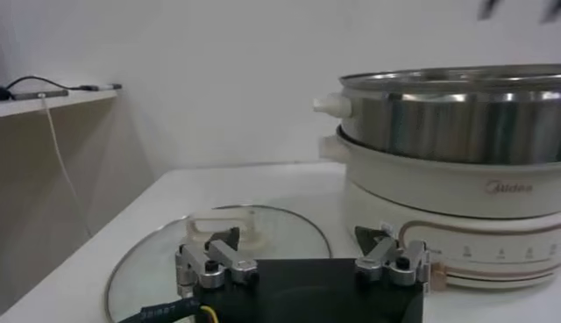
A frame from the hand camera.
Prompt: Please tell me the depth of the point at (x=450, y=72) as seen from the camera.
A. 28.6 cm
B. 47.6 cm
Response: B

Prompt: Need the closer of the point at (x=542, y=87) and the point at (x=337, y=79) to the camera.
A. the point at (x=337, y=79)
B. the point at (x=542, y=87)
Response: B

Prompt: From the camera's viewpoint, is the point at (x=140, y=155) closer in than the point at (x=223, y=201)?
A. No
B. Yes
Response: A

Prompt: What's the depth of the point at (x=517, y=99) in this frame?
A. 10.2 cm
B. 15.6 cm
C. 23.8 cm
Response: C

